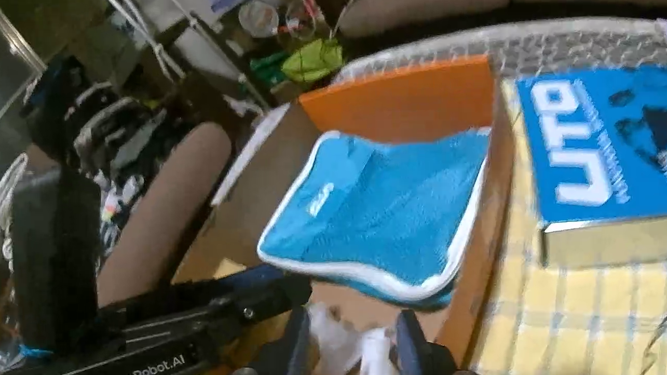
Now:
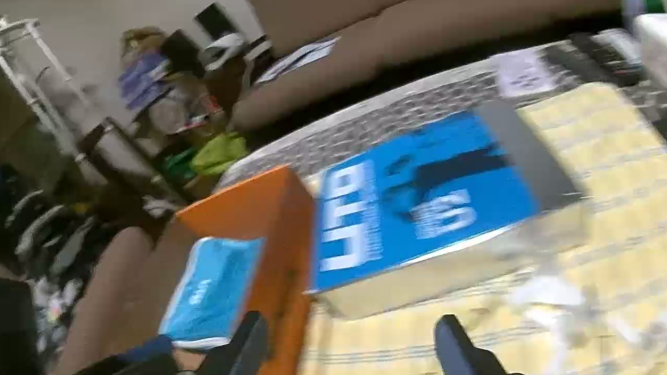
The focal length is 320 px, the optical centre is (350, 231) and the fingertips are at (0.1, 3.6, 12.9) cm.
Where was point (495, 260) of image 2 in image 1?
out of view
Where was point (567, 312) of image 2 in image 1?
out of view
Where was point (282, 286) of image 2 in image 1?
[500, 209]
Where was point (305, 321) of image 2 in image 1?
[495, 262]
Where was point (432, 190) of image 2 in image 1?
out of view
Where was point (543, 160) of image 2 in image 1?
out of view
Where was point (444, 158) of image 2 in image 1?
out of view
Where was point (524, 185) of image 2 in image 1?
out of view
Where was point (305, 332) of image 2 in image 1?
[494, 277]
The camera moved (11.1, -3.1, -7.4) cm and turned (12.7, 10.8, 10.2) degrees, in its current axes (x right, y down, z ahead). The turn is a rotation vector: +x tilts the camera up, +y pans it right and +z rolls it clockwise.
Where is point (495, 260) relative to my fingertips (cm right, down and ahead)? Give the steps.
In image 1: out of view, so can't triangulate
Estimated depth ≈ 22.0 cm
Right of the camera ≈ 10.8 cm
Down from the camera ≈ 2.1 cm
From the fingertips = (right, down, depth) - fingertips = (10.8, 2.1, 22.0) - (0.1, 3.6, 12.9) = (10.7, -1.5, 9.1) cm
If I closed now, would that point be between the fingertips? no
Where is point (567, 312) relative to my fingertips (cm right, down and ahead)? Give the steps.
In image 1: out of view, so can't triangulate
Estimated depth ≈ 18.7 cm
Right of the camera ≈ 15.6 cm
Down from the camera ≈ 5.8 cm
From the fingertips = (right, down, depth) - fingertips = (15.6, 5.8, 18.7) - (0.1, 3.6, 12.9) = (15.5, 2.2, 5.8) cm
If I closed now, would that point be between the fingertips? no
